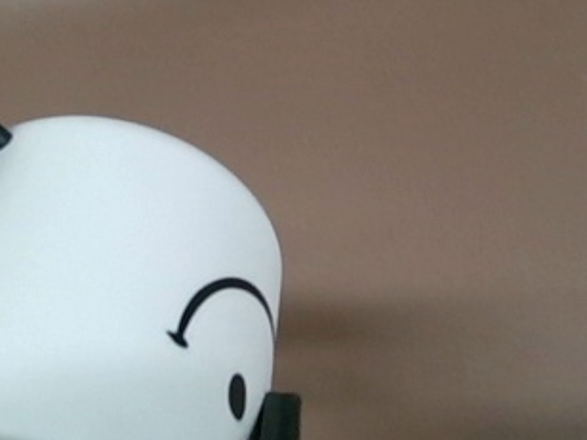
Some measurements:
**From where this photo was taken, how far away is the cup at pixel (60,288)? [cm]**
Estimated at 12.8cm.

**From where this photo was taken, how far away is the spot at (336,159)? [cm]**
Estimated at 46.8cm.

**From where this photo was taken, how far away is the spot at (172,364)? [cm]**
Estimated at 13.0cm.

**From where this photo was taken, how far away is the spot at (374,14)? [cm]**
Estimated at 49.1cm.

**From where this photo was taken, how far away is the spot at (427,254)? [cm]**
Estimated at 45.1cm.

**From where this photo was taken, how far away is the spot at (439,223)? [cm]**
Estimated at 45.5cm.

